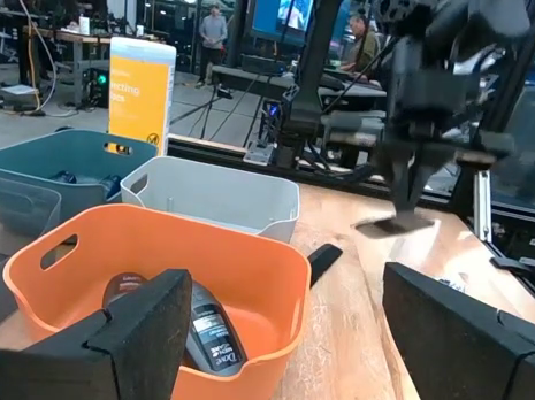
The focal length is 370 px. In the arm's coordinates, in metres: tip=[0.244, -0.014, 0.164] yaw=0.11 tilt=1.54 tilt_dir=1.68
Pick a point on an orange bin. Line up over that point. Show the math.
Orange bin: at (139, 240)
Where the gripper would land: below the picture
Error right in the picture ~ -0.099 m
Error up in the picture ~ 0.223 m
Picture right, in the arm's axes = (cos(yaw), sin(yaw)) = (cos(0.11), sin(0.11)) = (0.994, 0.110)
Picture up, in the arm's axes = (-sin(yaw), cos(yaw)) = (-0.110, 0.994)
Move = error right * picture right + error up * picture up = -0.099 * (0.994, 0.110) + 0.223 * (-0.110, 0.994) = (-0.123, 0.211) m
Target = tip + move = (0.244, -0.014) + (-0.123, 0.211) = (0.121, 0.197) m
Distance to move = sqrt((-0.123)**2 + 0.211**2) = 0.244 m
Lined up already (within 0.02 m)? 0.244 >= 0.02, so no
